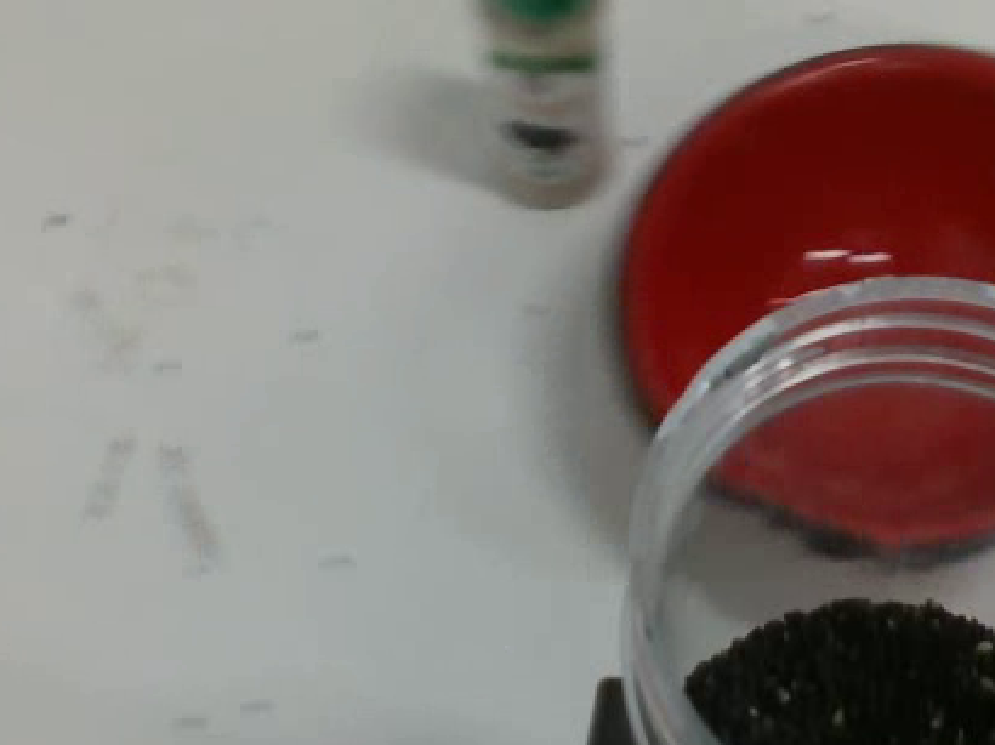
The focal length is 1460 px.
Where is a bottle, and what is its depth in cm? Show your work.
Pixel: (544, 42)
Opposite edges: (493, 104), (602, 102)
Apparent size = sqrt((602 - 493)^2 + (104 - 102)^2) = 109 px
Actual size ≈ 3.2 cm
Depth = focal length * actual size / apparent size = 1460 * 3.2 / 109 = 42.9 cm
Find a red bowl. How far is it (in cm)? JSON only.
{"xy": [896, 158], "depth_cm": 42.4}
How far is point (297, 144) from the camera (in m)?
0.483
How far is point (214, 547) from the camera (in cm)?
43.1
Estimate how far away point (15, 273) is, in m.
0.470
